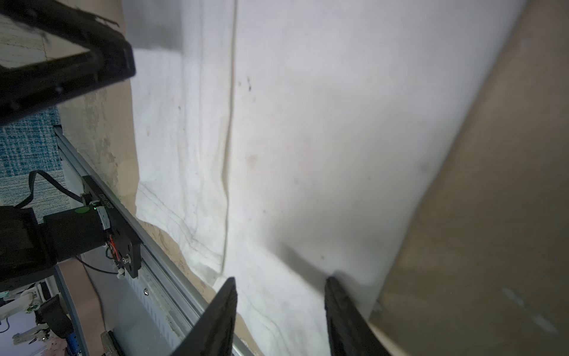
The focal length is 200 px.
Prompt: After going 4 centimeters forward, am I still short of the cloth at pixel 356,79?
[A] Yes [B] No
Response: [B] No

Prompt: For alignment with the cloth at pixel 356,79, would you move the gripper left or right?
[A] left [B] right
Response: [B] right

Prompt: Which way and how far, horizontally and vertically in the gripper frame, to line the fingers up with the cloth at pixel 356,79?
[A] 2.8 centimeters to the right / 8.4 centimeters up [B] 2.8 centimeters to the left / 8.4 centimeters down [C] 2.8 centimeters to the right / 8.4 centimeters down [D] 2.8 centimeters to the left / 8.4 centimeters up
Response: [A] 2.8 centimeters to the right / 8.4 centimeters up

